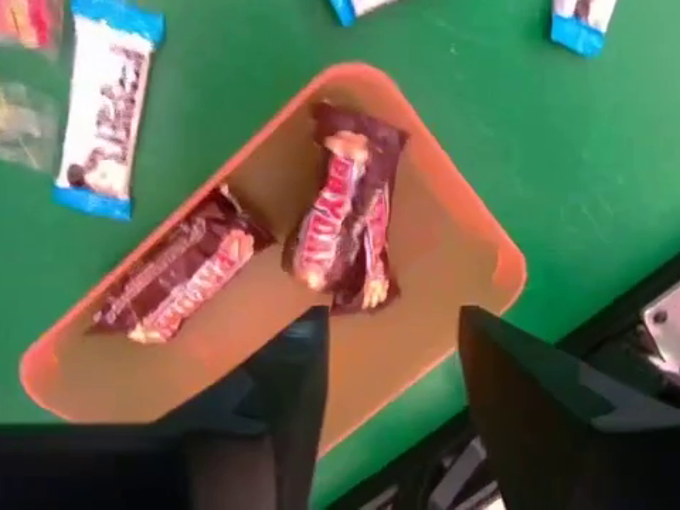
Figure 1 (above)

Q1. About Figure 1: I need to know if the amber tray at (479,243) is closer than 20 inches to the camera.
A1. yes

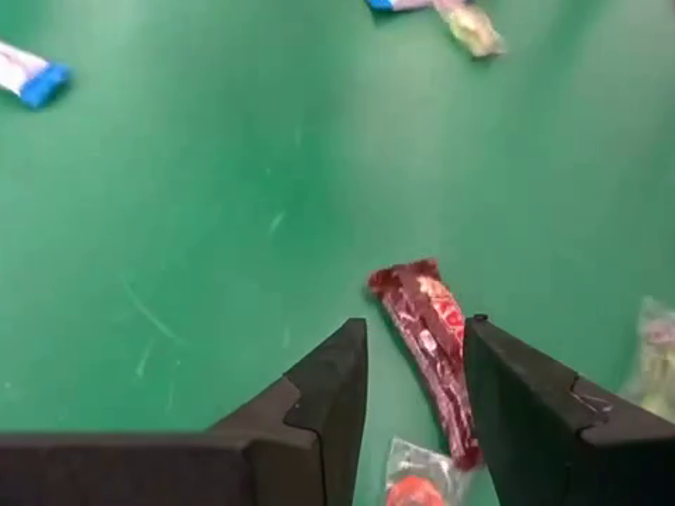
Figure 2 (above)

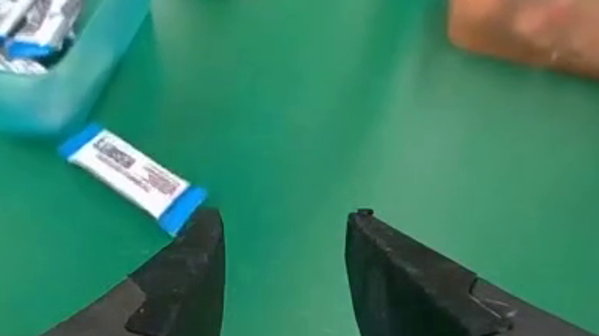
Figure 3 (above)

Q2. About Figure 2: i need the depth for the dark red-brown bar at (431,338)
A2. 8.1 inches

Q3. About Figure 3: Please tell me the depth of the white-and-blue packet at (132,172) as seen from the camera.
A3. 11.4 inches

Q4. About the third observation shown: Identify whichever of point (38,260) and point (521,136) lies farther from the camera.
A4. point (521,136)

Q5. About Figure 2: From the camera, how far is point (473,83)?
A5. 12.8 inches

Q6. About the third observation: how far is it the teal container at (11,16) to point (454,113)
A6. 12.9 inches

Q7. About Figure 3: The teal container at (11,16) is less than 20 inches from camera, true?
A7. yes

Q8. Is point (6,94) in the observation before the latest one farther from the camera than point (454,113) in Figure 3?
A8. no

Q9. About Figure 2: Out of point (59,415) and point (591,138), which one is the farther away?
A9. point (591,138)

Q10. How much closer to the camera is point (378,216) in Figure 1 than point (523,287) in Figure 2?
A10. 1.6 inches

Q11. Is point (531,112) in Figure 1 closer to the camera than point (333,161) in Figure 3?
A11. yes

